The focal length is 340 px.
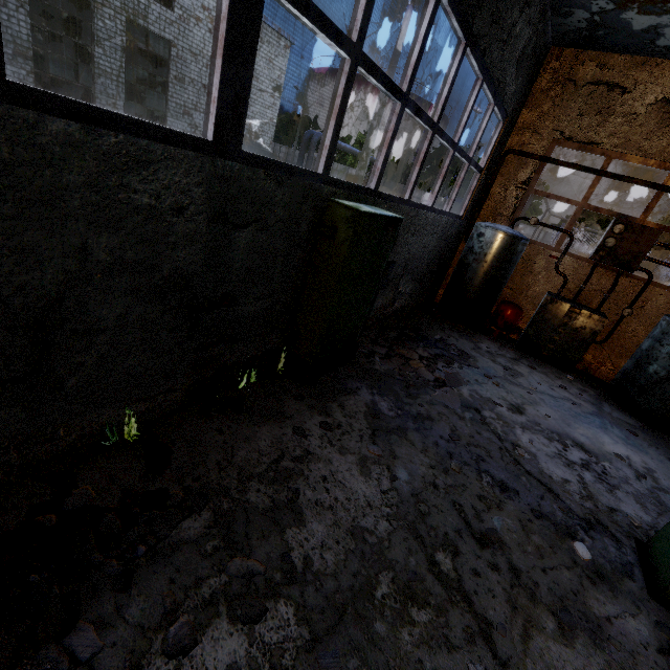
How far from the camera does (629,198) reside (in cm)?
7869

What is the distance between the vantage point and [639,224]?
7719 mm

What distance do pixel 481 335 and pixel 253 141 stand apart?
29.4m

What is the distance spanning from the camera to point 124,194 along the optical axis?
2.23 m

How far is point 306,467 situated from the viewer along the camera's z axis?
3.55m

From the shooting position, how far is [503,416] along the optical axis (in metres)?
5.74

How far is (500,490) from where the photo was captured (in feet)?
13.5

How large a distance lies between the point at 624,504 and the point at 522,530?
2.14 metres

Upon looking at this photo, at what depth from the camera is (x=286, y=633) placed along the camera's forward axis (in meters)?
2.27

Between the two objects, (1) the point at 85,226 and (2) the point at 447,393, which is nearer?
(1) the point at 85,226

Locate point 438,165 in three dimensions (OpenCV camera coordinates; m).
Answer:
(13.61, -22.32, 44.22)

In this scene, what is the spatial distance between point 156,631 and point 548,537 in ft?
12.6

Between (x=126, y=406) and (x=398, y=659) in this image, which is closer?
(x=398, y=659)

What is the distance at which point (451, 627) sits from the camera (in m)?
2.61

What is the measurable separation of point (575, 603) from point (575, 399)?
17.5 feet

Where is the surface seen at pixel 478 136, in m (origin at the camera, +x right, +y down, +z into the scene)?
(3.14, -4.33, 7.31)

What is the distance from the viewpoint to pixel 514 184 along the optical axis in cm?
920

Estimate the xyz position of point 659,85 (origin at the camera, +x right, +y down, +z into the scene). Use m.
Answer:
(7.13, -5.49, 7.37)

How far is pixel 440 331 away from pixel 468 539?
5.85 metres

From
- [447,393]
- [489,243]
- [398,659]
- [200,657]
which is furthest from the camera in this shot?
[489,243]

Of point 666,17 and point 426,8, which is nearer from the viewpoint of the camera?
point 426,8

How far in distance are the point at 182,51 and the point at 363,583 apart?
101 feet

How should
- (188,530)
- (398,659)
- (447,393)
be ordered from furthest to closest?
(447,393) > (188,530) > (398,659)
